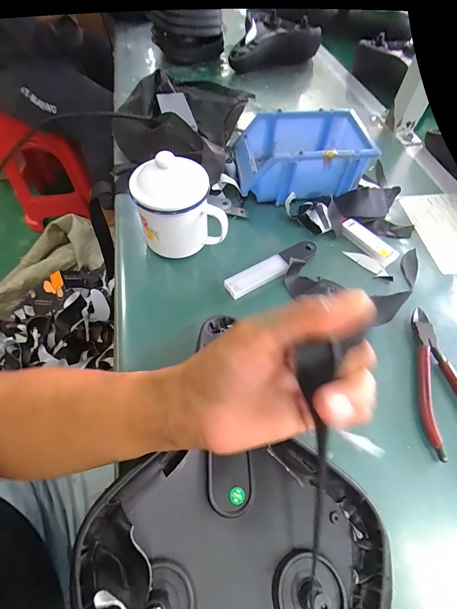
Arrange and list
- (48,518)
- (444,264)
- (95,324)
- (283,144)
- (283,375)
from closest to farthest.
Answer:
(283,375), (48,518), (444,264), (283,144), (95,324)

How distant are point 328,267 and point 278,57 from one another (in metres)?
0.669

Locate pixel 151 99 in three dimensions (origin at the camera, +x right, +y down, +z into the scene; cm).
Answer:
(-12.9, -34.4, 50.9)

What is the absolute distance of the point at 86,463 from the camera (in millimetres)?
209

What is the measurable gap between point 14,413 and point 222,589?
0.176 metres

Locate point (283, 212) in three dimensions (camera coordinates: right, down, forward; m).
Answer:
(0.079, -0.134, 0.441)

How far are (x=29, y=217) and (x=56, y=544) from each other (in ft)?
5.458

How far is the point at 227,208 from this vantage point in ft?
1.401

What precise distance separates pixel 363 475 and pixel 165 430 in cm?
18.9

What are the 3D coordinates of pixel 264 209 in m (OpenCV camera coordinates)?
(0.053, -0.141, 0.449)

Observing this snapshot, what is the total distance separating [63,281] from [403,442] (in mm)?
704

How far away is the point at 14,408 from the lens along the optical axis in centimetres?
20.9

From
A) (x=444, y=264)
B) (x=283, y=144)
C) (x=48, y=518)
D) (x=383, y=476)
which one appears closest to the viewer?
(x=383, y=476)

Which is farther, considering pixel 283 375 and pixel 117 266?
pixel 117 266

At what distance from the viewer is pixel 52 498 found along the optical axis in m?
0.360

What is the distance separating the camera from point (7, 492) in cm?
33.1

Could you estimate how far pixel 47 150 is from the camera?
1.263 meters

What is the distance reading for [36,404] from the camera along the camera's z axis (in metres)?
0.209

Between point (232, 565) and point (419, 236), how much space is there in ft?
1.424

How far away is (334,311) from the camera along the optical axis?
0.438ft

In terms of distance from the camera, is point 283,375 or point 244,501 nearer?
point 283,375

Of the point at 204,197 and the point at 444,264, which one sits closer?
the point at 204,197

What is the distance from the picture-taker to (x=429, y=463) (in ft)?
0.874
